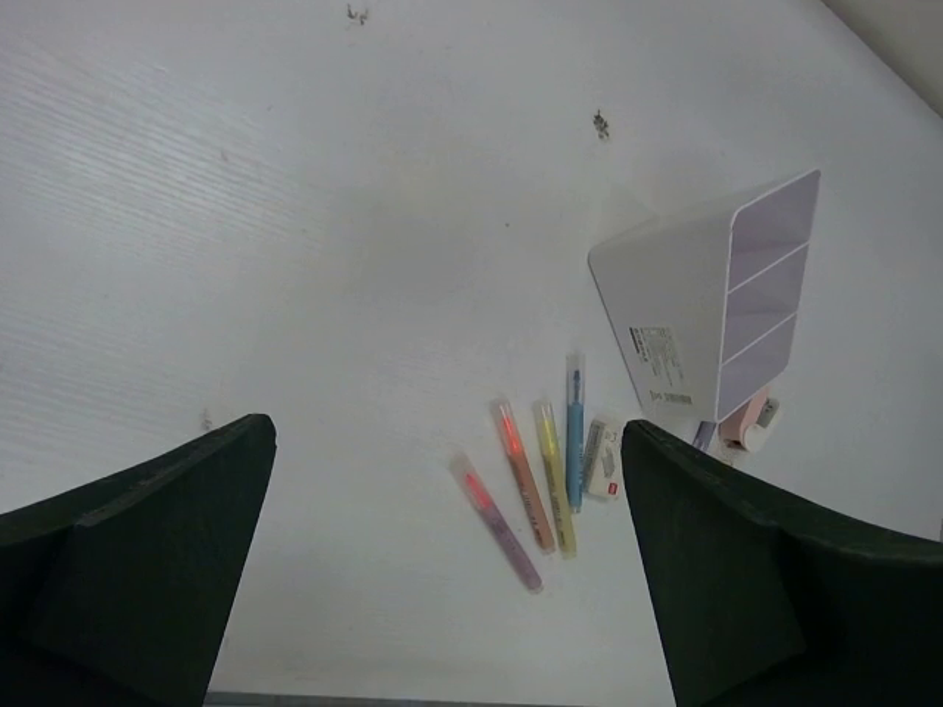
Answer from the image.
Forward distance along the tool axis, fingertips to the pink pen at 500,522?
About 8.6 cm

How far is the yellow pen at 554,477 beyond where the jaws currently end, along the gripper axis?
About 11.9 cm

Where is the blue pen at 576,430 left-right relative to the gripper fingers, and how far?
8.7 cm right

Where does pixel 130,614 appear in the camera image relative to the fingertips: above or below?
Below

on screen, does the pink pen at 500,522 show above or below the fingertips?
Below

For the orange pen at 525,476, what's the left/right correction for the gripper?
4.7 cm right

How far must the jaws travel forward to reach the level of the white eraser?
About 13.3 cm

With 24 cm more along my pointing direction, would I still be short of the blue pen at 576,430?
Nope

